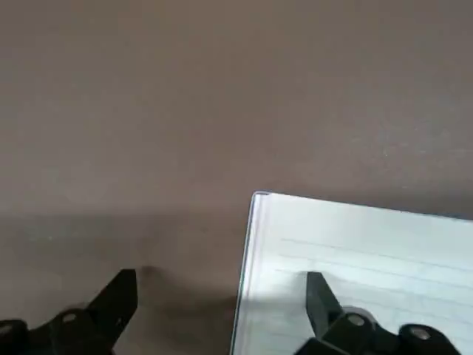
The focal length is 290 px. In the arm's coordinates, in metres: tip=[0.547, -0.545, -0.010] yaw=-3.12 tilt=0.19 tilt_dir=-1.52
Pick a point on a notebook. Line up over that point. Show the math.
Notebook: at (397, 265)
Where the gripper would land: (222, 274)
Error right in the picture ≈ 0.087 m
Error up in the picture ≈ 0.008 m
Picture right, in the arm's axes = (cos(yaw), sin(yaw)) = (cos(-3.12), sin(-3.12)) = (-1.000, -0.022)
Picture up, in the arm's axes = (-sin(yaw), cos(yaw)) = (0.022, -1.000)
Move = error right · picture right + error up · picture up = 0.087 · (-1.000, -0.022) + 0.008 · (0.022, -1.000) = (-0.087, -0.010) m
Target = tip + move = (0.547, -0.545) + (-0.087, -0.010) = (0.460, -0.555) m
Distance to move = √((-0.087)² + (-0.010)²) = 0.088 m
Lined up to begin with (within 0.02 m)? 0.088 ≥ 0.02, so no
